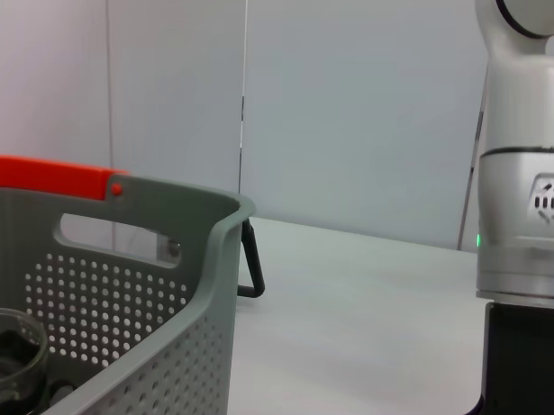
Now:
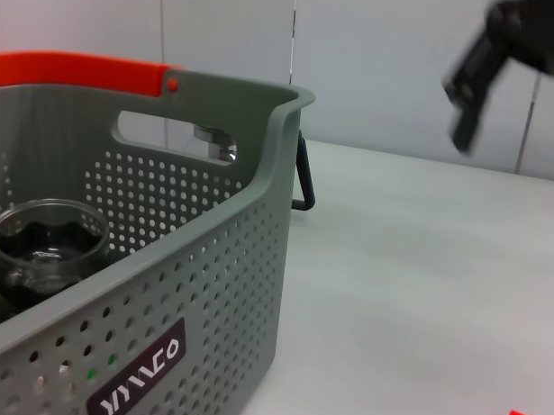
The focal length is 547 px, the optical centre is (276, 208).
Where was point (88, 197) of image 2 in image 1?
[28, 299]
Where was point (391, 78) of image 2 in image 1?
[336, 159]
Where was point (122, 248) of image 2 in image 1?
[62, 352]
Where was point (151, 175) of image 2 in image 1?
[94, 277]
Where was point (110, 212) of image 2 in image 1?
[50, 315]
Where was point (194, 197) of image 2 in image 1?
[138, 299]
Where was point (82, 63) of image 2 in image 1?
[25, 167]
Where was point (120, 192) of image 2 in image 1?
[61, 294]
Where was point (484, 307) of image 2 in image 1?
[431, 397]
